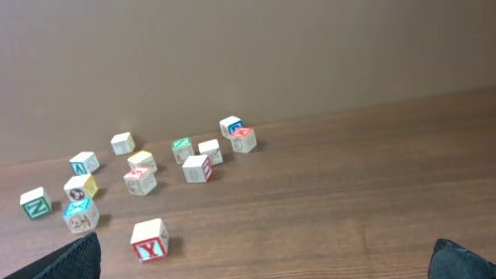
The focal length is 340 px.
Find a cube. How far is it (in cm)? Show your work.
Position in the image: (150, 234)
Endpoints: (145, 222), (154, 259)
Size in pixels = sqrt((154 - 145)^2 + (259 - 222)^2) = 38 px
True size ≈ 4.1 cm
Depth = focal length * true size / size in pixels = 340 * 4.1 / 38 = 36.7 cm
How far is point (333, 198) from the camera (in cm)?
40.8
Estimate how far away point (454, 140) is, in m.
0.47
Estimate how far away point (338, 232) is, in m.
0.36
